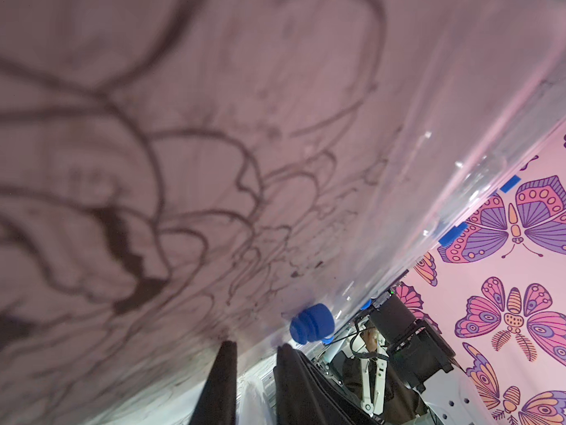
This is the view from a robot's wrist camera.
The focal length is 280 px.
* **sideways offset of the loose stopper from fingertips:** 2.6 cm right.
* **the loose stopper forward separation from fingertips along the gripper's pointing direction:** 3.5 cm.
